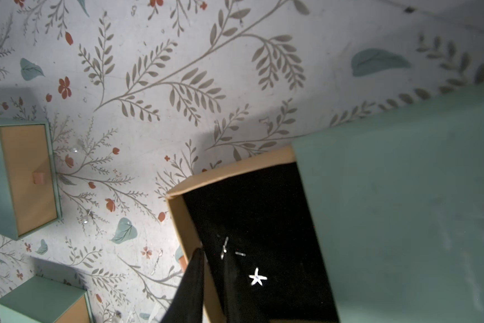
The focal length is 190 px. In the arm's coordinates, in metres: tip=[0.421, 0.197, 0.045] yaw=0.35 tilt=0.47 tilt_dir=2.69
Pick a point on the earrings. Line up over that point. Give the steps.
Earrings: pixel (257, 277)
Where the gripper would land: (226, 239)
Offset right in the image ≈ 0.018 m
Offset up in the image ≈ -0.017 m
Image right, in the arm's axes = (cos(yaw), sin(yaw)) = (cos(0.35), sin(0.35)) = (0.939, 0.343)
Image up, in the arm's axes = (-sin(yaw), cos(yaw)) = (-0.343, 0.939)
Move = offset right · image right + offset up · image up = 0.018 · (0.939, 0.343) + (-0.017) · (-0.343, 0.939) = (0.023, -0.010) m
Goal = tip + move = (0.421, 0.197) + (0.023, -0.010) = (0.444, 0.187) m
Length of the move = √(0.023² + (-0.010)²) = 0.025 m
Lined up before moving (within 0.02 m)? 0.025 ≥ 0.02, so no
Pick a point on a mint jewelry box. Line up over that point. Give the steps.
Mint jewelry box: pixel (405, 205)
Where the gripper would land: (226, 239)
Offset right in the image ≈ 0.069 m
Offset up in the image ≈ 0.038 m
Image right, in the arm's axes = (cos(yaw), sin(yaw)) = (cos(0.35), sin(0.35)) = (0.939, 0.343)
Image up, in the arm's axes = (-sin(yaw), cos(yaw)) = (-0.343, 0.939)
Move = offset right · image right + offset up · image up = 0.069 · (0.939, 0.343) + 0.038 · (-0.343, 0.939) = (0.052, 0.059) m
Goal = tip + move = (0.421, 0.197) + (0.052, 0.059) = (0.473, 0.256) m
Length of the move = √(0.052² + 0.059²) = 0.079 m
Lined up before moving (within 0.02 m)? 0.079 ≥ 0.02, so no
